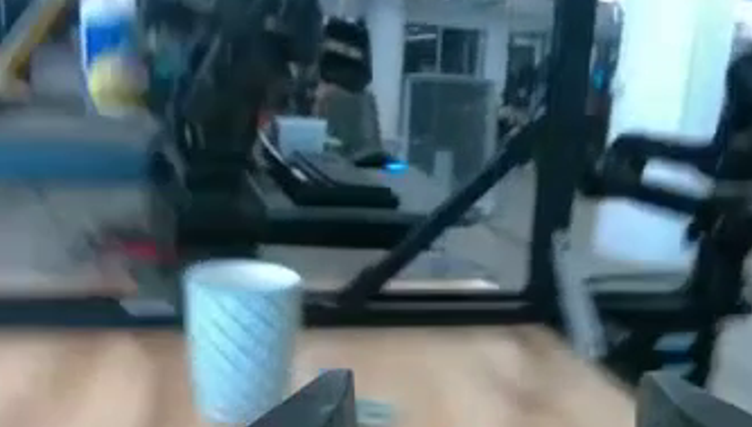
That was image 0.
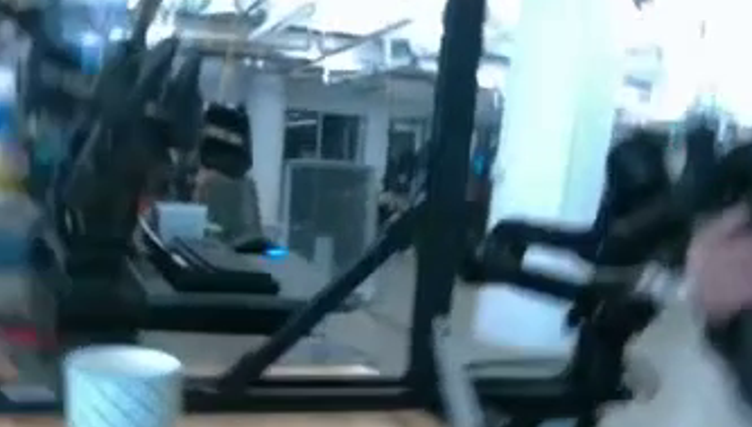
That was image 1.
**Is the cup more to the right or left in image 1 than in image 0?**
left

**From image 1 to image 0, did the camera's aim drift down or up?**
down

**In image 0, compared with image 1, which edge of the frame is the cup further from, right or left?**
left

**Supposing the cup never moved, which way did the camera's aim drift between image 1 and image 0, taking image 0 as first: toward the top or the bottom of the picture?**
the top

